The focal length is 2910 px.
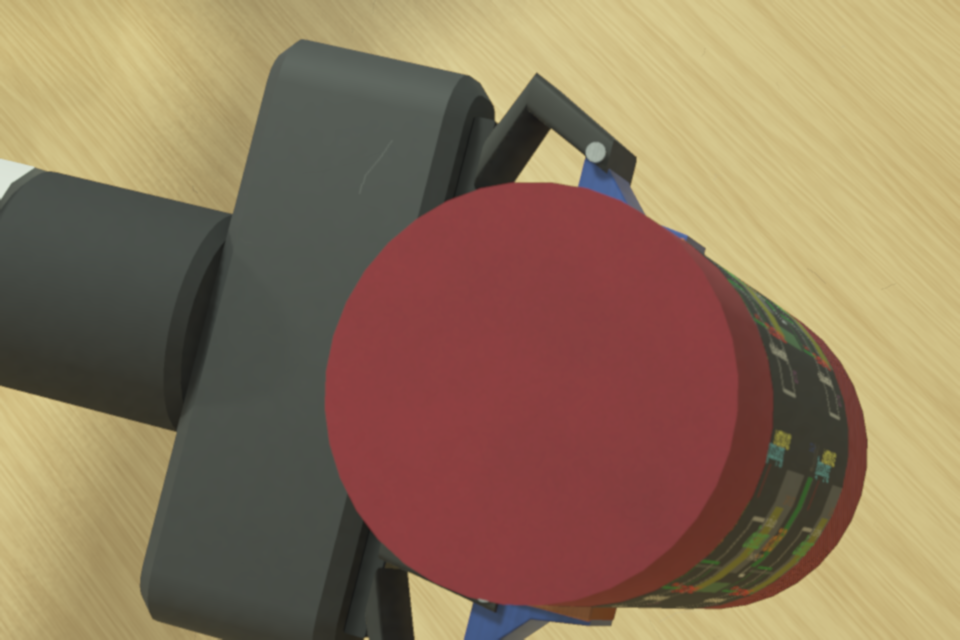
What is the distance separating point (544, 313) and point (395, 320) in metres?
0.028

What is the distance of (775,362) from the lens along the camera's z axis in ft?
1.830

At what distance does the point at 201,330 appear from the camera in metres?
0.681

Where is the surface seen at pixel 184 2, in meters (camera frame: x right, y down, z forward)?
(-0.115, -0.124, 1.133)

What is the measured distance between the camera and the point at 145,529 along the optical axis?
974 millimetres

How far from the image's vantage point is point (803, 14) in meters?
1.127

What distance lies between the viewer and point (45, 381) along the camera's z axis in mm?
689

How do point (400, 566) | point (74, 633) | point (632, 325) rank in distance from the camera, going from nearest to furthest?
point (632, 325) < point (400, 566) < point (74, 633)

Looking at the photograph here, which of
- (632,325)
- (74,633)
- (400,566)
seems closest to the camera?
(632,325)

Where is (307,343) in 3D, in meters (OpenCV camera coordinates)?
(-0.040, 0.005, 0.671)

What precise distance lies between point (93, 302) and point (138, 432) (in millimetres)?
329

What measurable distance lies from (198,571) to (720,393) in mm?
199

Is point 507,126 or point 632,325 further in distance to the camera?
point 507,126

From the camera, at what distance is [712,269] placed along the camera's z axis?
0.538m

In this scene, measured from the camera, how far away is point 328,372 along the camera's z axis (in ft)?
1.735

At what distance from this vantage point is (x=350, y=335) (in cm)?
52.8

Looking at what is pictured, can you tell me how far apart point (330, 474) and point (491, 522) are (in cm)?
15.2

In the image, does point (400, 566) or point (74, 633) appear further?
point (74, 633)

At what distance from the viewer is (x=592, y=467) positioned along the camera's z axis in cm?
51.5

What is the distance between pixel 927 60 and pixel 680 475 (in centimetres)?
62.9

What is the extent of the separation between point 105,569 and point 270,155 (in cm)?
32.0

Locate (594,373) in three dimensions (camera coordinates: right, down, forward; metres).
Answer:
(0.020, 0.009, 0.516)

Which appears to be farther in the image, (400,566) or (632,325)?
(400,566)
